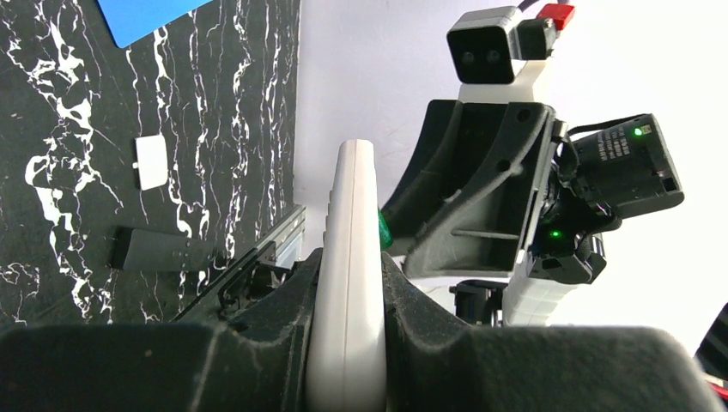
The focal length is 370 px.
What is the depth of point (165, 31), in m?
0.34
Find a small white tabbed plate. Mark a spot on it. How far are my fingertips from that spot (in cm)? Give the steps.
Where the fingertips would meet: pixel (351, 253), depth ≈ 14.9 cm
Small white tabbed plate: pixel (153, 171), depth ≈ 35.4 cm
Ahead = object depth − fingertip depth = 35.4 − 14.9 = 20.5 cm
Right of the fingertips ≈ -19.4 cm
Down from the fingertips ≈ -5.5 cm
Total distance = √(ahead² + right² + down²) = √(20.5² + (-19.4)² + (-5.5)²) = 28.8 cm
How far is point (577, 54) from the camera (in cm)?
67.0
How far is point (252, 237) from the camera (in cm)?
62.3
